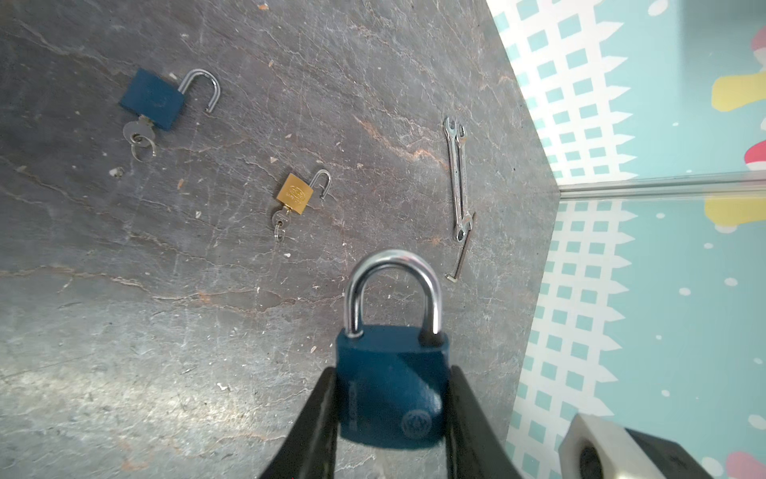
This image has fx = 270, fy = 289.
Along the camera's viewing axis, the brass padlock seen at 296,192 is 0.23 metres out.
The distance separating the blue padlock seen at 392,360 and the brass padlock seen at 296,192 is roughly 0.18 metres.
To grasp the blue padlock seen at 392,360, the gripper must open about 0.04 metres.
